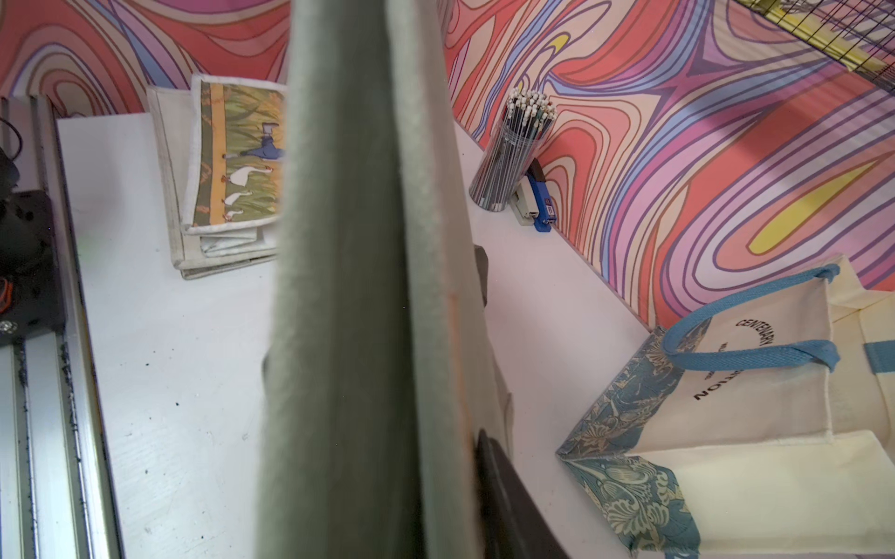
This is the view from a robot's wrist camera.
The printed cloth tote, left or right of the fingertips, and how much? 9.0in right
The printed cloth tote — how far ahead of the fingertips along the approach axis? Roughly 4.0in
